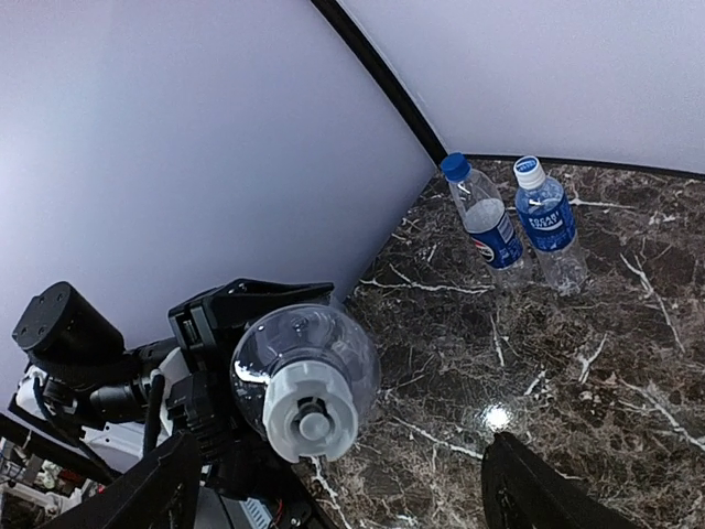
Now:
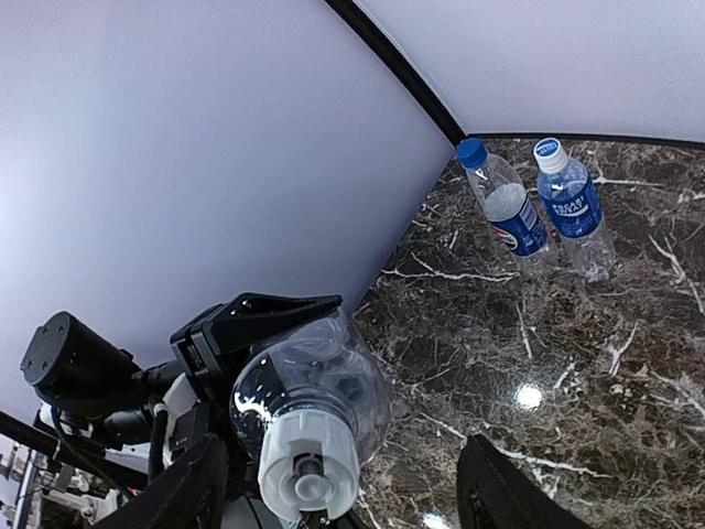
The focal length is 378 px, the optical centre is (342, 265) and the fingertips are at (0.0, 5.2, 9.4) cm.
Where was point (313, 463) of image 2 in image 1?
[314, 408]
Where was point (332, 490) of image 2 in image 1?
[332, 433]
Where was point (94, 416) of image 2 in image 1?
[83, 387]
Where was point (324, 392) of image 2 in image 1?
[323, 351]
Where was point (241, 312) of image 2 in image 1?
[239, 292]
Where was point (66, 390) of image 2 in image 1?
[60, 356]
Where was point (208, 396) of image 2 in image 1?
[200, 369]
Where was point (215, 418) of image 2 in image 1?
[212, 383]
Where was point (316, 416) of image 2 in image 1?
[319, 366]
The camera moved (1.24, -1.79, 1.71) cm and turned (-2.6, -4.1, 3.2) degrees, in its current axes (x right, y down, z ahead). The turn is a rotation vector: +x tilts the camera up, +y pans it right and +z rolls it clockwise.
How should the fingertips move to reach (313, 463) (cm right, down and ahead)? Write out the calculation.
Same point in image 1: (314, 408)
Lens distortion: too large to triangulate
Depth by eye ≈ 10.2 cm
Right of the camera ≈ -0.9 cm
Down from the camera ≈ 5.9 cm
From the fingertips = (right, down, depth) − fingertips = (-0.9, 5.9, 10.2) − (0.0, 5.2, 9.4) = (-0.9, 0.7, 0.8) cm
Is that point where the fingertips would close? yes
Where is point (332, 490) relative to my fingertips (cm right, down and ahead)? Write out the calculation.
Same point in image 1: (332, 433)
Lens distortion: too large to triangulate
Depth by eye ≈ 9.9 cm
Right of the camera ≈ -0.3 cm
Down from the camera ≈ 6.7 cm
From the fingertips = (right, down, depth) − fingertips = (-0.3, 6.7, 9.9) − (0.0, 5.2, 9.4) = (-0.3, 1.5, 0.5) cm
Is that point where the fingertips would close? maybe
